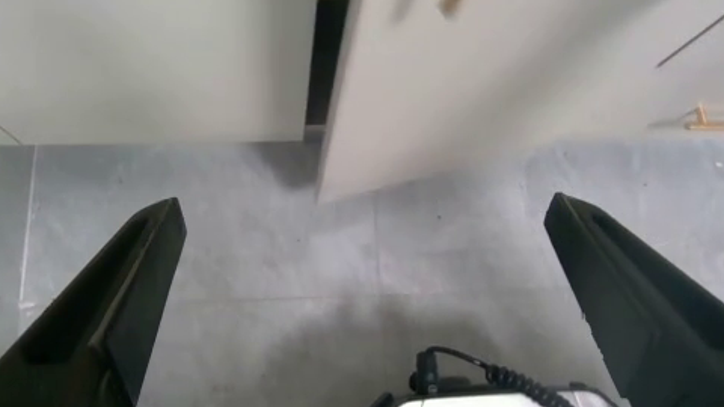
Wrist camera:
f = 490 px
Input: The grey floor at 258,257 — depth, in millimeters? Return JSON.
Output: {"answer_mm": 777}
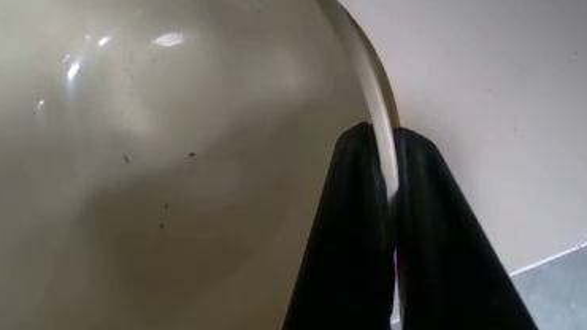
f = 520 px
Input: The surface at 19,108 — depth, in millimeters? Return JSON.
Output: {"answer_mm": 183}
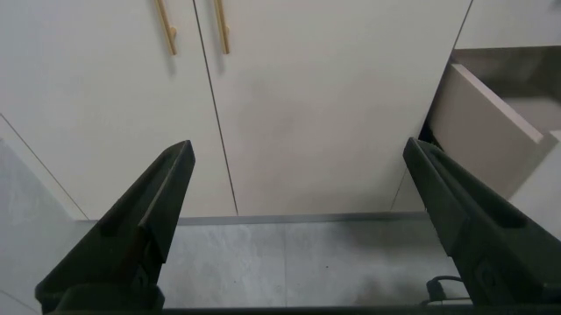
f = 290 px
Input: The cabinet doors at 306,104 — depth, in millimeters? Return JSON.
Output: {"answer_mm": 519}
